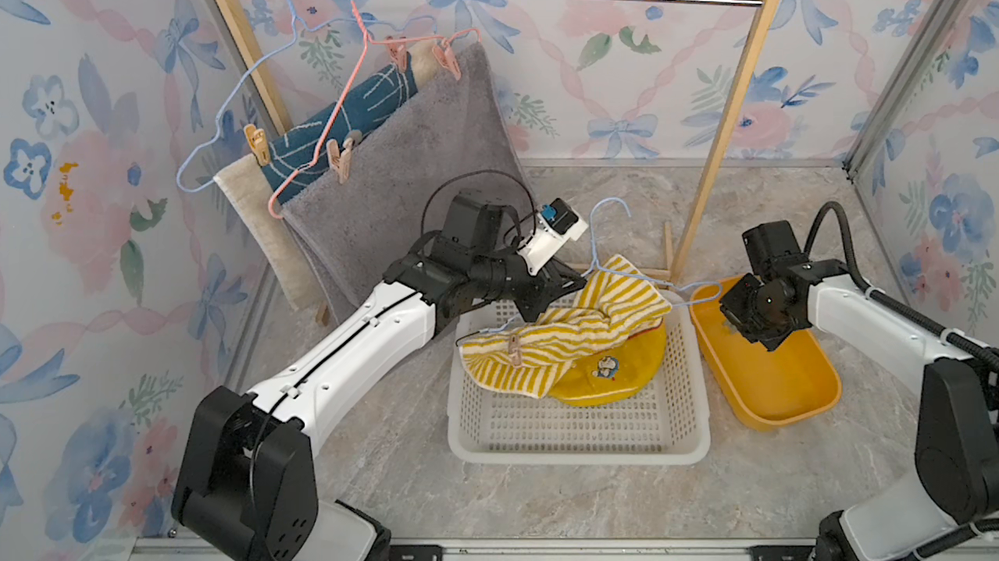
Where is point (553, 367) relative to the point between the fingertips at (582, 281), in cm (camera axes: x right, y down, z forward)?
-3.8, 13.4, 7.1
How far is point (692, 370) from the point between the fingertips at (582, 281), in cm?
21.5
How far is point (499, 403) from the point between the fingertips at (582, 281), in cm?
25.2
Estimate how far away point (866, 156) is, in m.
1.218
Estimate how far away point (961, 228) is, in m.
0.965
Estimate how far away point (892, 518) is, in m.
0.583
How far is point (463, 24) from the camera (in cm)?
102.2
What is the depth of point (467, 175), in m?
0.655
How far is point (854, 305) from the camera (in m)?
0.598
